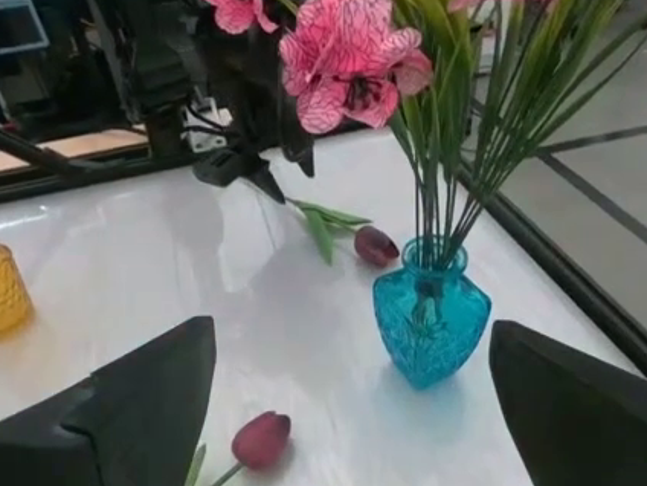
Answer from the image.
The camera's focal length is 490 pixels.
**Question:** If the gripper must move toward the blue vase, should it shift left or right in the camera image?
**Answer:** right

**Question:** If the camera pans right, will the blue vase drift toward the middle of the frame?
**Answer:** yes

